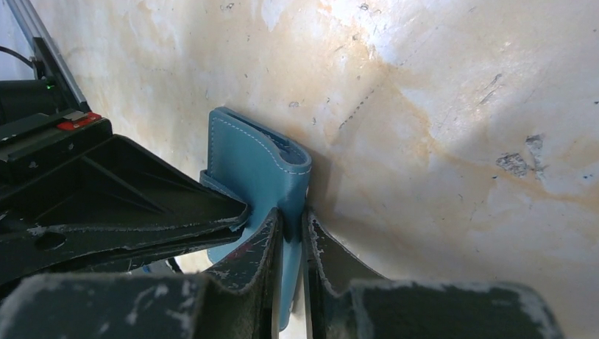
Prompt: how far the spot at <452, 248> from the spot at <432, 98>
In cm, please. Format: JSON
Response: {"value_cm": 5.0}

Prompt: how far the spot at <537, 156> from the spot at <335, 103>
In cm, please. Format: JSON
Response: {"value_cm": 6.8}

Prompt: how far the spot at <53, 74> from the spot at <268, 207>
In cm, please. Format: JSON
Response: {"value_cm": 41.4}

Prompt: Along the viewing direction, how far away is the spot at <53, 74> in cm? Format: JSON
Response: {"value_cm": 40.4}

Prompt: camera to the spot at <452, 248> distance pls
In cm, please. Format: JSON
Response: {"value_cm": 10.6}

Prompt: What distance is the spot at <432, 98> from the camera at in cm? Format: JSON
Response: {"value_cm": 9.8}

